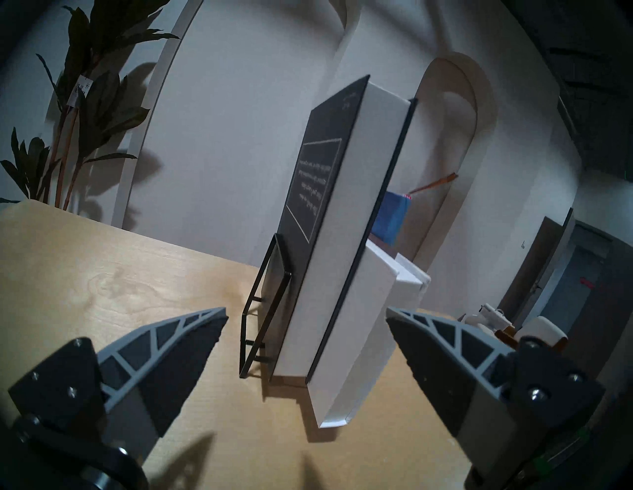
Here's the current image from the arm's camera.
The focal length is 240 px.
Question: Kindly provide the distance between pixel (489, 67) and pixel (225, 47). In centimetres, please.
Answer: My estimate is 177.1 centimetres.

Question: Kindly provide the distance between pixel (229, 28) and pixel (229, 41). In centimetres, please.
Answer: My estimate is 7.6 centimetres.

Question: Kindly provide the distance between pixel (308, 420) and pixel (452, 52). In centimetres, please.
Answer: My estimate is 198.3 centimetres.

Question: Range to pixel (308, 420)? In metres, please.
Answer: Pixel (308, 420) sits about 0.237 metres away.

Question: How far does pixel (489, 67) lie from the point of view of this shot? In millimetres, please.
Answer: Pixel (489, 67) sits about 1388 millimetres away.

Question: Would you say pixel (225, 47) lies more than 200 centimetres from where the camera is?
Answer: No.

